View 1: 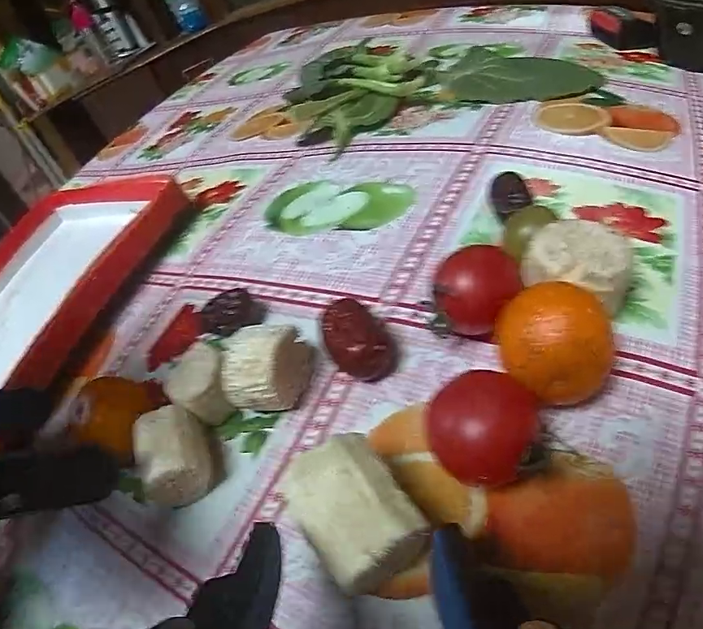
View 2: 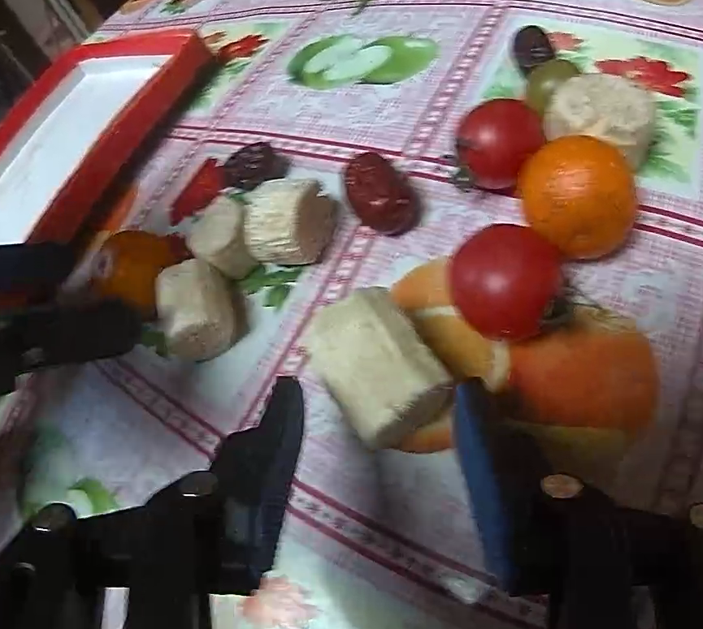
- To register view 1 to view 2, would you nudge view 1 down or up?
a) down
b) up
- b
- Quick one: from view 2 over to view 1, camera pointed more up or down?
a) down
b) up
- b
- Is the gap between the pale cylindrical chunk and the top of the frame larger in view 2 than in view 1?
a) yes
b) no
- b
